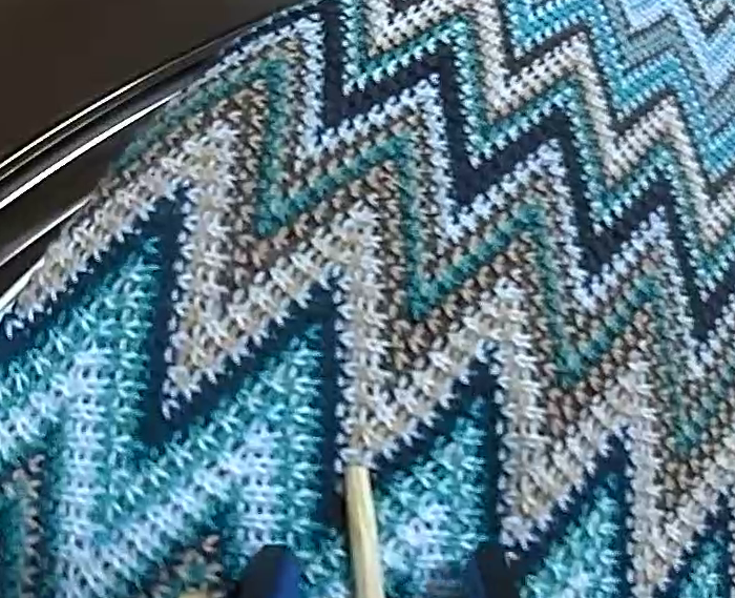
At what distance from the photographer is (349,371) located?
5.46 inches

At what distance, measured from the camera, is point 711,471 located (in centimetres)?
15.4

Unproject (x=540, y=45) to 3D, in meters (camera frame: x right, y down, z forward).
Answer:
(0.057, -0.088, 0.203)

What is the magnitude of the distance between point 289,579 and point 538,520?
62 millimetres

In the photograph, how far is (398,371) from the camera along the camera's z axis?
0.466ft

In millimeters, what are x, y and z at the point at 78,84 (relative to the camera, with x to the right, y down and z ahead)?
(-89, -69, 179)

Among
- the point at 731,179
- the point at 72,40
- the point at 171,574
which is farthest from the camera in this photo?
the point at 731,179

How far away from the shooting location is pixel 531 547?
0.431 ft

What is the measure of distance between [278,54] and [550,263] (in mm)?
92

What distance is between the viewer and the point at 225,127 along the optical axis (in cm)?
14.9

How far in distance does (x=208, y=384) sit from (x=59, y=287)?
0.129 ft

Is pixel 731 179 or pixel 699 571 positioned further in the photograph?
pixel 731 179

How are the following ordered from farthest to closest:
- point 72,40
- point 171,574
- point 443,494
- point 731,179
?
point 731,179, point 72,40, point 443,494, point 171,574

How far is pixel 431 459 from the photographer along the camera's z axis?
136 mm

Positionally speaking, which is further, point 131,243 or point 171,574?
point 131,243

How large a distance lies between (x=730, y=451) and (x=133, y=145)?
0.582ft

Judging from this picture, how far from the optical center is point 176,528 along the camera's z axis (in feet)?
0.38

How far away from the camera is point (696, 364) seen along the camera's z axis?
167 millimetres

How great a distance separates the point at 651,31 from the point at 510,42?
0.09 meters

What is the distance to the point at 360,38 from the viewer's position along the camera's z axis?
0.18 meters

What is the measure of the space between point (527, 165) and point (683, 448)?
9.0cm

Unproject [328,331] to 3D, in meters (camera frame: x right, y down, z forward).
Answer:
(-0.009, 0.007, 0.141)
